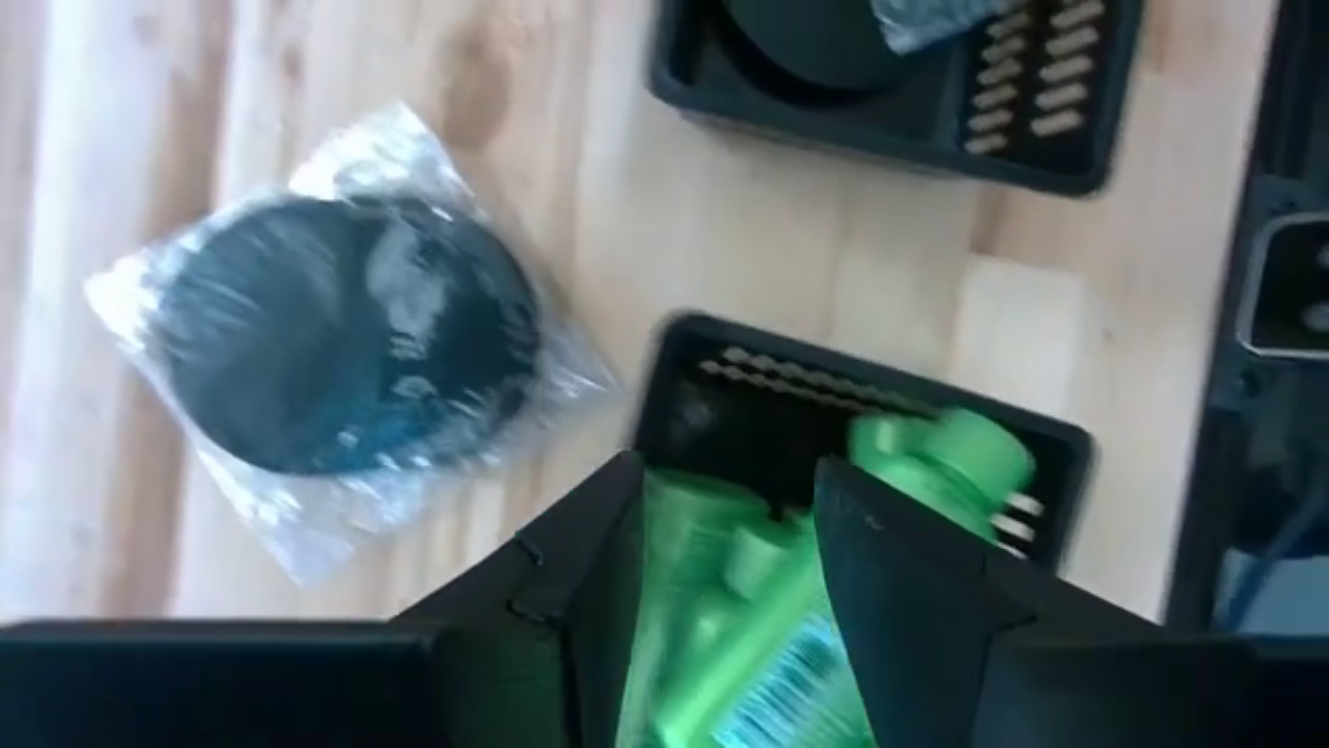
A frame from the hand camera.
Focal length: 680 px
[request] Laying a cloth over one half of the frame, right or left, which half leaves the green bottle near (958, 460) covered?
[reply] right
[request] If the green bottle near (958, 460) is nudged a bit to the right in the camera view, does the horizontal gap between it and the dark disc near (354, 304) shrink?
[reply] no
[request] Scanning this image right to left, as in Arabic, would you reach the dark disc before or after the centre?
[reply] after
